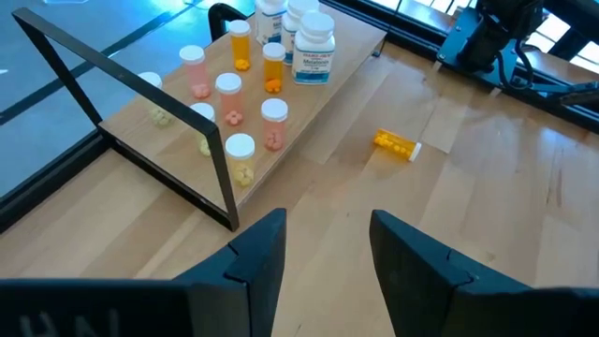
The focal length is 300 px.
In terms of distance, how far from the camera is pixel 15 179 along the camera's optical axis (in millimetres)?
1189

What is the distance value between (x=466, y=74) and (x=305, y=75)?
0.321m

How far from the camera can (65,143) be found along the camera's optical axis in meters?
1.340

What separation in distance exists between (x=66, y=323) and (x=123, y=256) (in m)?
0.335

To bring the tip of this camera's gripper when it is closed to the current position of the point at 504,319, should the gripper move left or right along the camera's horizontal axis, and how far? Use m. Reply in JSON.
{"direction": "right", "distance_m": 0.020}

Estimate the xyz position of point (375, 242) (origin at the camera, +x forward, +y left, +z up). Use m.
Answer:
(0.097, -0.024, -0.023)

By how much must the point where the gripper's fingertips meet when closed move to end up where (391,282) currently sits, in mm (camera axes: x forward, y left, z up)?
(-24, -15, -13)

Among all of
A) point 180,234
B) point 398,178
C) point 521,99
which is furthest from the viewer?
point 521,99

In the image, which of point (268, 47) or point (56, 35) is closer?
point (56, 35)

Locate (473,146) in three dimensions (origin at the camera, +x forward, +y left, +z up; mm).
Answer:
(465, -265, 38)

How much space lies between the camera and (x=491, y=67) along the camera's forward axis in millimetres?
533

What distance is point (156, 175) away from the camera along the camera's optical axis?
37.1 cm

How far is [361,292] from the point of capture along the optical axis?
0.328 meters

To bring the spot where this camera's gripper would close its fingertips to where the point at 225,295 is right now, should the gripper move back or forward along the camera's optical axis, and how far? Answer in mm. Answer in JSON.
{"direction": "back", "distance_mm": 63}

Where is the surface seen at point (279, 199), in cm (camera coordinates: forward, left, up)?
(37.8, 2.8, -3.6)

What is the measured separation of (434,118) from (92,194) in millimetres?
495

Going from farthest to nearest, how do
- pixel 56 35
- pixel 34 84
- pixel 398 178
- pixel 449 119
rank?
pixel 34 84, pixel 449 119, pixel 398 178, pixel 56 35

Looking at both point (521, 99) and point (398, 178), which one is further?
point (521, 99)

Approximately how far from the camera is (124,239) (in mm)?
330

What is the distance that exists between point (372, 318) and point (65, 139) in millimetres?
1552

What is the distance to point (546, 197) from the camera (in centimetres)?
42.7

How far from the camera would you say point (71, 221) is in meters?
0.333

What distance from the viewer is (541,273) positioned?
0.363m

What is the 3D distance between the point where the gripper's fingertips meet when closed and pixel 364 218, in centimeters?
27.9

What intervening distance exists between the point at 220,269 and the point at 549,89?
652mm

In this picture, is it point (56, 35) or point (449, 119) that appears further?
point (449, 119)

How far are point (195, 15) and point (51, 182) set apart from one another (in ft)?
6.466
